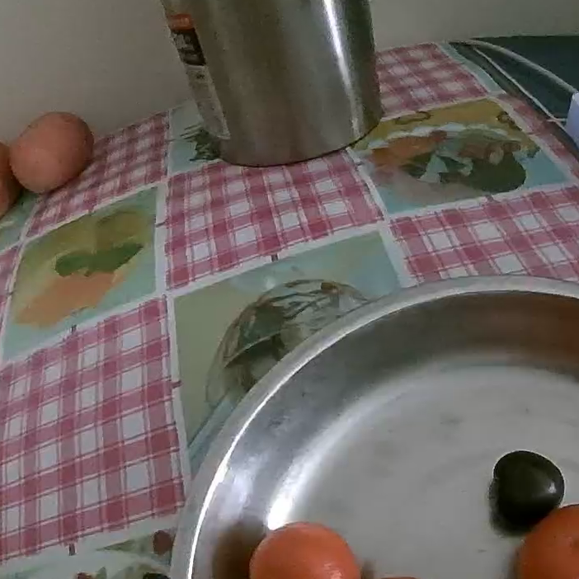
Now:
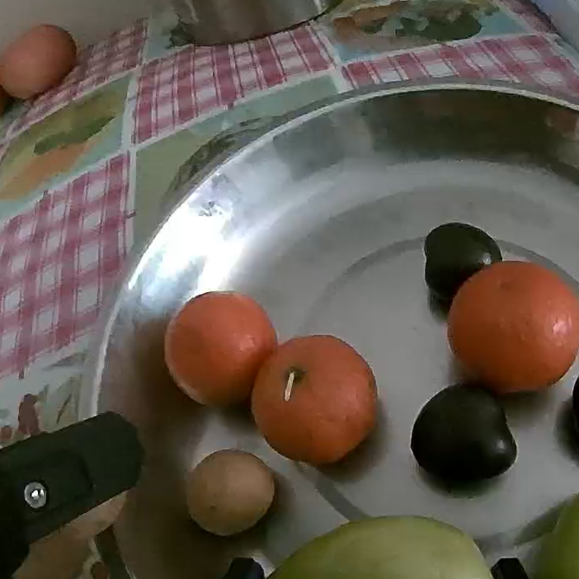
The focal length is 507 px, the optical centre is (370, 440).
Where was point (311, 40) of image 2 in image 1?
[352, 178]
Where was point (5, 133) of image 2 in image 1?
[19, 233]
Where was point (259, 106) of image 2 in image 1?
[305, 264]
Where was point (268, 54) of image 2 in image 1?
[308, 190]
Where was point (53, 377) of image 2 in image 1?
[109, 561]
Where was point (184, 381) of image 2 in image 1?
out of view
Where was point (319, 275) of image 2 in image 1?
[387, 488]
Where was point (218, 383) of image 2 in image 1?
out of view
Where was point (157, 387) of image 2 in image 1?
out of view
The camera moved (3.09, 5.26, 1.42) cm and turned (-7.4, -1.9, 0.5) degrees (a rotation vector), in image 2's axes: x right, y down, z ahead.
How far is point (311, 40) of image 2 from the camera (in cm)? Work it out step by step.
Match in image 1: (352, 178)
Lens distortion: too large to triangulate
Depth by eye ≈ 23.1 cm
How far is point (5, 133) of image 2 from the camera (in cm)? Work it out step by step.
Match in image 1: (19, 233)
Lens distortion: too large to triangulate
Depth by eye ≈ 27.0 cm
